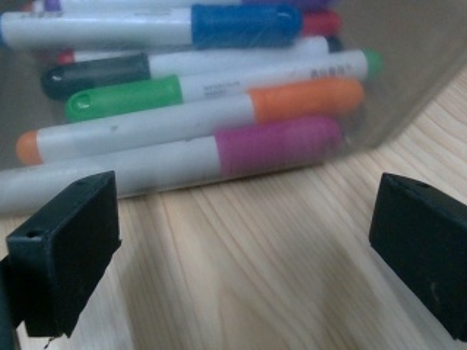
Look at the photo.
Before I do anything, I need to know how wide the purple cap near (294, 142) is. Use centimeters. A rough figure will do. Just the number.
2
